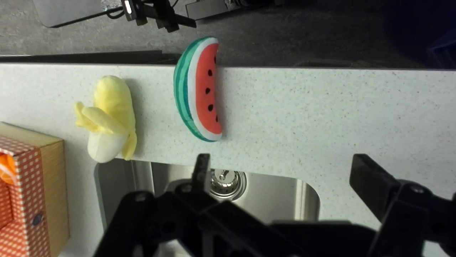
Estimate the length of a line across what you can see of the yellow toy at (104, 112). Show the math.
Actual span ≈ 11.6 cm
Endpoints: (101, 78), (109, 160)
Span in pixels = √((109 − 101)² + (160 − 78)²) = 82 px
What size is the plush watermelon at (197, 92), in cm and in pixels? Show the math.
Actual span ≈ 12.0 cm
Endpoints: (195, 41), (199, 138)
Span in pixels = √((199 − 195)² + (138 − 41)²) = 97 px
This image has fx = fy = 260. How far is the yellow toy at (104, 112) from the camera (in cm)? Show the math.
Distance from the camera = focal length × actual span / span in pixels = 260 × 11.6 / 82 = 36.8 cm
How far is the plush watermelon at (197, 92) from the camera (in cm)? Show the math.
Distance from the camera = focal length × actual span / span in pixels = 260 × 12.0 / 97 = 32.2 cm
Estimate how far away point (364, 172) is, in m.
0.142
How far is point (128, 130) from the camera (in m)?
0.380
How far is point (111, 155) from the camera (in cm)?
37.8
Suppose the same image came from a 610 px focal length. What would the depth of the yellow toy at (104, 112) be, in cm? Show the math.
Distance from the camera = focal length × actual span / span in pixels = 610 × 11.6 / 82 = 86.3 cm
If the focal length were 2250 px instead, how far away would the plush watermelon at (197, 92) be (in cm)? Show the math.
Distance from the camera = focal length × actual span / span in pixels = 2250 × 12.0 / 97 = 278.4 cm
